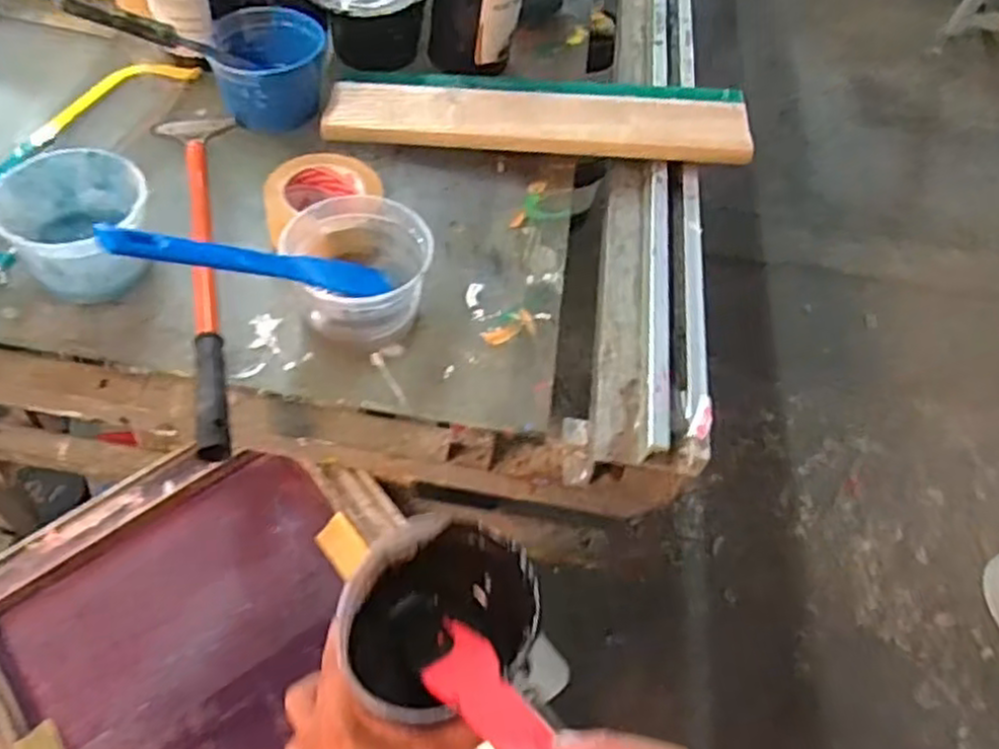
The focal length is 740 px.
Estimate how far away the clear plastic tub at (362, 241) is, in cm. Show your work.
Edges: (278, 251), (434, 251)
Real span ≈ 14.3 cm
Span in pixels = 434 − 278 = 156 px
Depth = focal length × real span ÷ span in pixels = 740 × 14.3 ÷ 156 = 67.8 cm
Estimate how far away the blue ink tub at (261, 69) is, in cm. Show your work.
Edges: (268, 6), (268, 134)
Real span ≈ 14.3 cm
Span in pixels = 134 − 6 = 128 px
Depth = focal length × real span ÷ span in pixels = 740 × 14.3 ÷ 128 = 82.7 cm
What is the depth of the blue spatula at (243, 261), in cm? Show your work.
Edges: (93, 232), (394, 287)
Real span ≈ 24.5 cm
Span in pixels = √((394 − 93)² + (287 − 232)²) = 306 px
Depth = focal length × real span ÷ span in pixels = 740 × 24.5 ÷ 306 = 59.2 cm
